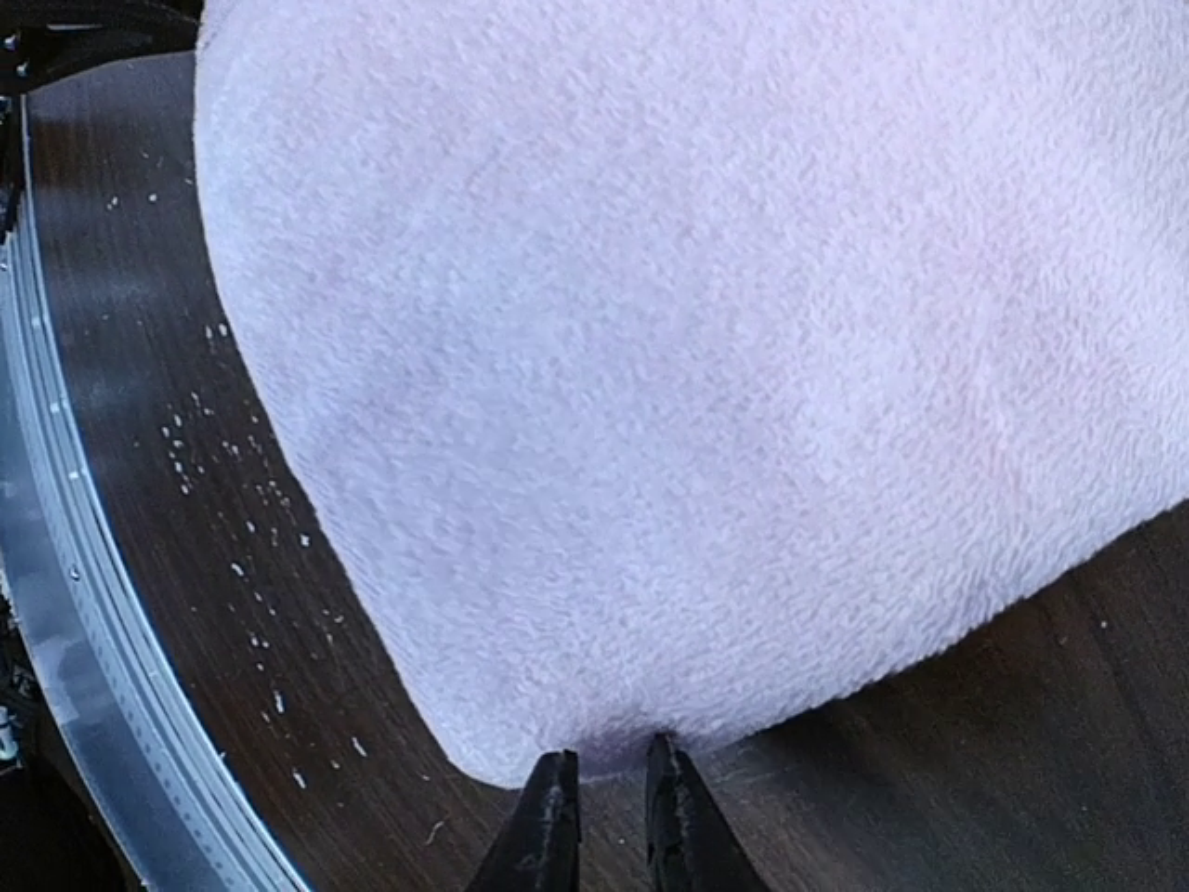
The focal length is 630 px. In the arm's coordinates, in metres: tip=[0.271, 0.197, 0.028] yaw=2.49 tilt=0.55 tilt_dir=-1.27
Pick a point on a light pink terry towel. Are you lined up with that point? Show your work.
Light pink terry towel: pixel (708, 348)
Spot straight below the gripper: (619, 772)
Offset right in the image: about 0.013 m
Offset up in the image: about 0.068 m
Image right, in the arm's axes = (cos(yaw), sin(yaw)) = (cos(2.49), sin(2.49)) = (-0.795, 0.606)
Image up, in the arm's axes = (-sin(yaw), cos(yaw)) = (-0.606, -0.795)
Move = offset right * image right + offset up * image up = 0.013 * (-0.795, 0.606) + 0.068 * (-0.606, -0.795) = (-0.052, -0.046) m
New position = tip + move = (0.271, 0.197) + (-0.052, -0.046) = (0.219, 0.151) m
Distance to move = sqrt((-0.052)^2 + (-0.046)^2) = 0.069 m
Lined up (within 0.02 m)? 0.069 >= 0.02, so no
